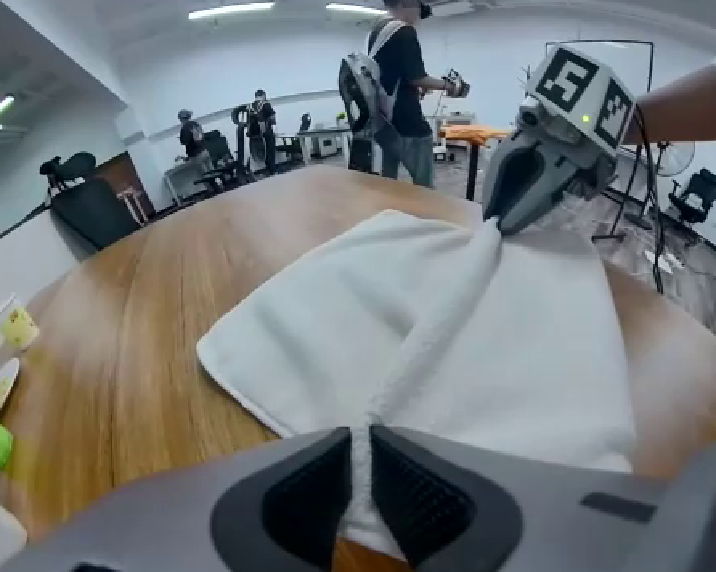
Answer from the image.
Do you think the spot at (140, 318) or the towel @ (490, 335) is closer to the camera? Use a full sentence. Between the spot at (140, 318) and the towel @ (490, 335), the one closer to the camera is the towel @ (490, 335).
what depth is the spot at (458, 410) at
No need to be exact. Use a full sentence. The depth of the spot at (458, 410) is 0.12 meters.
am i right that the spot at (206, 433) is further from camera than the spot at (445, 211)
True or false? false
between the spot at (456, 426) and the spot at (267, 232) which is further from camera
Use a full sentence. Between the spot at (267, 232) and the spot at (456, 426), the one that lies farther from the camera is the spot at (267, 232).
